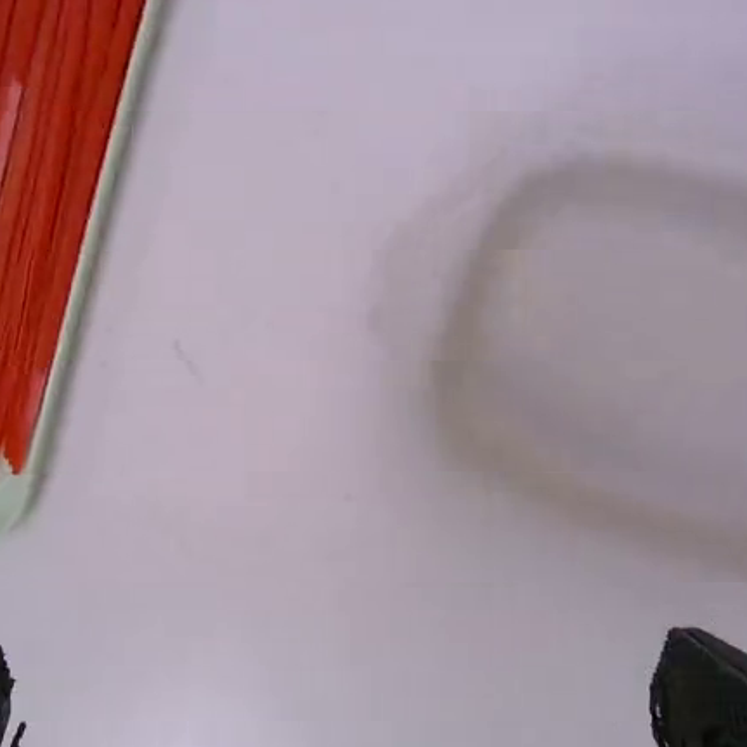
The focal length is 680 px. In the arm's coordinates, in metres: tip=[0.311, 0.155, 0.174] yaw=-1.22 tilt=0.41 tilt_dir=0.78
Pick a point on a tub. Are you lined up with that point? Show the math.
Tub: pixel (657, 364)
Going straight down, the gripper lands at: (419, 464)
Offset right in the image ~ 0.097 m
Offset up in the image ~ 0.043 m
Image right, in the arm's axes = (cos(yaw), sin(yaw)) = (cos(-1.22), sin(-1.22)) = (0.344, -0.939)
Image up, in the arm's axes = (-sin(yaw), cos(yaw)) = (0.939, 0.344)
Move = offset right * image right + offset up * image up = 0.097 * (0.344, -0.939) + 0.043 * (0.939, 0.344) = (0.074, -0.076) m
New position = tip + move = (0.311, 0.155) + (0.074, -0.076) = (0.385, 0.079) m
Length of the move = sqrt(0.074**2 + (-0.076)**2) = 0.106 m
Lined up (within 0.02 m)? 0.106 >= 0.02, so no
